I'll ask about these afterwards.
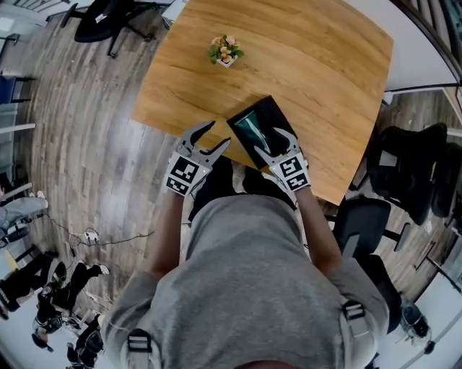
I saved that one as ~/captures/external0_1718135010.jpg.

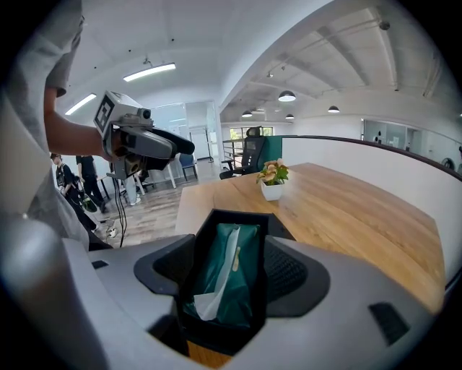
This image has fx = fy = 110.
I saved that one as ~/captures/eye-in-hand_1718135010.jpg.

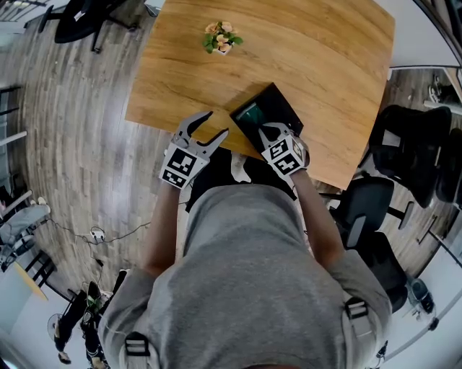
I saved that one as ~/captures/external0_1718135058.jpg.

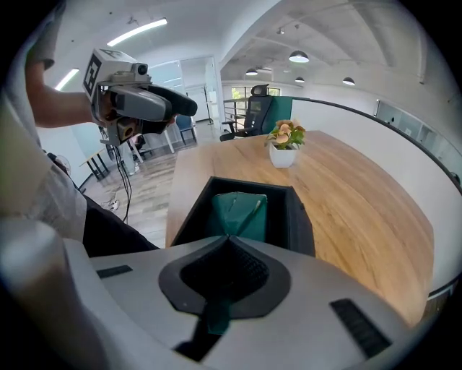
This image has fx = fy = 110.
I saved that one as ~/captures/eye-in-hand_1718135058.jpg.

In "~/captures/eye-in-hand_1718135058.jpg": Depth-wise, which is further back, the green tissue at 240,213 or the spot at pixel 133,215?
The spot at pixel 133,215
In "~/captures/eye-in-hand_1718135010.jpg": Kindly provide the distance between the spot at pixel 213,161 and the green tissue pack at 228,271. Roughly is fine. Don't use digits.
Five hundred fifteen centimetres
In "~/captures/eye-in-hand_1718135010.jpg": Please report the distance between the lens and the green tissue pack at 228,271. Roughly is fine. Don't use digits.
Eleven centimetres
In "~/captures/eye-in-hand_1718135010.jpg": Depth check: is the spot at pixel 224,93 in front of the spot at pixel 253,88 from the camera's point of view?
Yes
